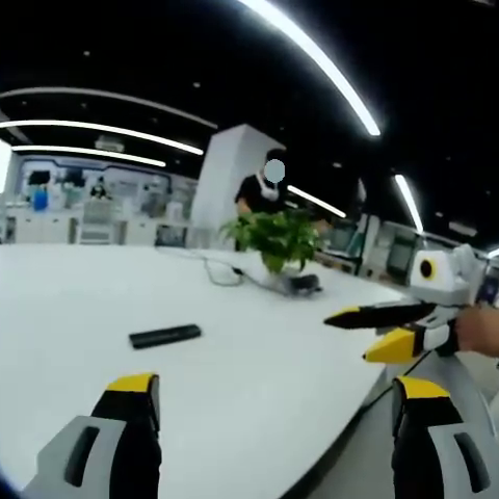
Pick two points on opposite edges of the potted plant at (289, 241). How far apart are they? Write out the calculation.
Real size ≈ 30.2 cm
Endpoints: (239, 245), (318, 239)
Apparent size = √((318 - 239)² + (245 - 239)²) = 79 px
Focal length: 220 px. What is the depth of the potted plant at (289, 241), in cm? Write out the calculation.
Depth = focal length · real size / apparent size = 220 · 30.2 / 79 = 84.1 cm
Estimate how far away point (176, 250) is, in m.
1.138
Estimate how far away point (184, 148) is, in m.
3.826
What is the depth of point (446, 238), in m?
3.701
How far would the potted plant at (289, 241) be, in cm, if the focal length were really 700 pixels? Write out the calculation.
Depth = focal length · real size / apparent size = 700 · 30.2 / 79 = 267.6 cm
